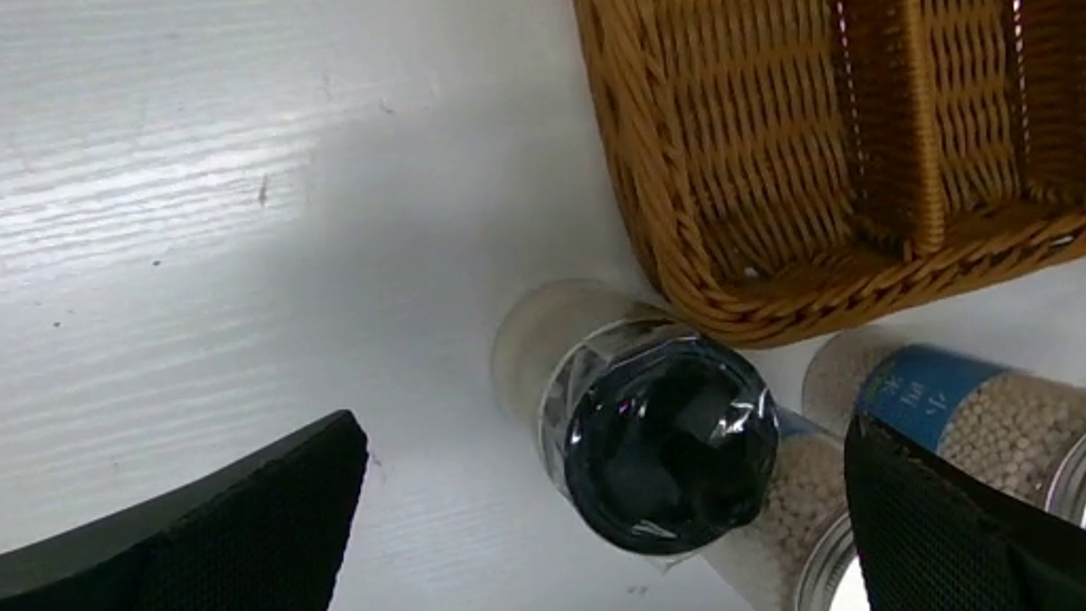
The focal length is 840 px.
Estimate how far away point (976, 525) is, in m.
0.092
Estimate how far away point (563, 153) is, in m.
0.306
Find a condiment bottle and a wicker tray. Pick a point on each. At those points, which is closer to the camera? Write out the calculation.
Condiment bottle: pixel (654, 423), depth ≈ 21.2 cm
Wicker tray: pixel (879, 100), depth ≈ 30.6 cm
Depths: 21.2 < 30.6
Answer: condiment bottle
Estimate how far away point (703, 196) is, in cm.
31.7
